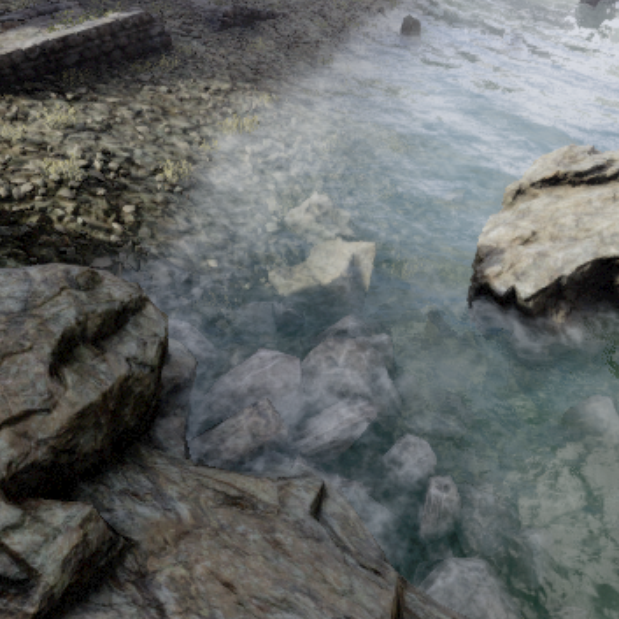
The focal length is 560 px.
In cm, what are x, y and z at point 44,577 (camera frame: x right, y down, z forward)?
(-130, 134, 292)

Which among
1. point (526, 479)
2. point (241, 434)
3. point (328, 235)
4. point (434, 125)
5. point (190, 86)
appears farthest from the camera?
point (434, 125)

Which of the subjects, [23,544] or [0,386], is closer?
[23,544]

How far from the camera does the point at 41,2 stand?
10862 mm

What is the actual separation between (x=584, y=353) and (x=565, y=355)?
24 cm

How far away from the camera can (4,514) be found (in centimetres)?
317

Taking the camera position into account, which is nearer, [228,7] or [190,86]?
[190,86]

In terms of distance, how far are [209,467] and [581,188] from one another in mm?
6165

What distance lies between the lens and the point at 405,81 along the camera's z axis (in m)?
14.1

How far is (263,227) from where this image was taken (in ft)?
27.5

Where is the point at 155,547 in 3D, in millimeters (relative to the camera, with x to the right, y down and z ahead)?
(-918, 1456, 3494)

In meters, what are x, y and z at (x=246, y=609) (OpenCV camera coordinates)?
(-0.33, 1.66, 3.10)

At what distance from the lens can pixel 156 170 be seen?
8167 mm

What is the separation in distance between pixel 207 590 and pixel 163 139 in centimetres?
719

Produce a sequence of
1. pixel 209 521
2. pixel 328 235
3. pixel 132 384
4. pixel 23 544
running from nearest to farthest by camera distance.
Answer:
1. pixel 23 544
2. pixel 209 521
3. pixel 132 384
4. pixel 328 235

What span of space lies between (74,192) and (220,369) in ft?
9.59

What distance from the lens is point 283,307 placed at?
7140 mm

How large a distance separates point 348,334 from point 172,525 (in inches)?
136

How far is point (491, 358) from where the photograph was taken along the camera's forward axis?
23.8 ft

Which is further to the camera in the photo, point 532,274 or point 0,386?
point 532,274

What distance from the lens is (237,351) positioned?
255 inches

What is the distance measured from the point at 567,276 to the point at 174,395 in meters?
4.29

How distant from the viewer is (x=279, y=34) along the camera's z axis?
13656mm
